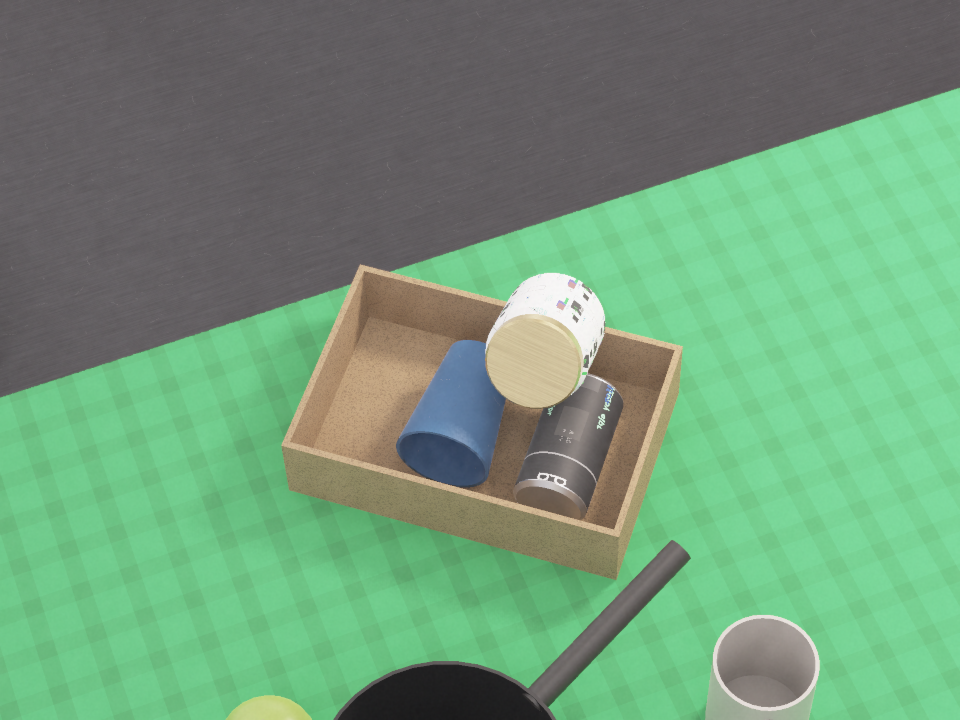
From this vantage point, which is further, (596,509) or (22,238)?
(22,238)

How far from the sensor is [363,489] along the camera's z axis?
80.43 inches

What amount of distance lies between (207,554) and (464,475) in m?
0.234

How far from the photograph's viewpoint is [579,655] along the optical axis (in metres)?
1.856

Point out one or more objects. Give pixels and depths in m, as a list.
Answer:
- cup (455,421): 2.024 m
- jar (544,340): 1.972 m

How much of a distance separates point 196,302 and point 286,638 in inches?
54.46

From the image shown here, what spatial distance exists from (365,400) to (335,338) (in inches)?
3.00

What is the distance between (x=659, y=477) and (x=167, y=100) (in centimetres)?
165.6

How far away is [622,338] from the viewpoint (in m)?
2.082

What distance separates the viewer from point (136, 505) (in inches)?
82.01

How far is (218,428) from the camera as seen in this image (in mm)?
2125

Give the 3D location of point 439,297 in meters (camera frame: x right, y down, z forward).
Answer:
(-0.036, -0.056, 2.122)

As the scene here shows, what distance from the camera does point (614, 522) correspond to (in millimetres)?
2059

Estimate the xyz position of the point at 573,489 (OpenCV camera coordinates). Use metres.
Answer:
(0.079, 0.110, 2.010)

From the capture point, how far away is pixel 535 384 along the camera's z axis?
198.9 cm

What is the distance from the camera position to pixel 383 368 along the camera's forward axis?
215.4 cm

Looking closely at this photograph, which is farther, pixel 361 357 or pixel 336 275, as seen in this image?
pixel 336 275
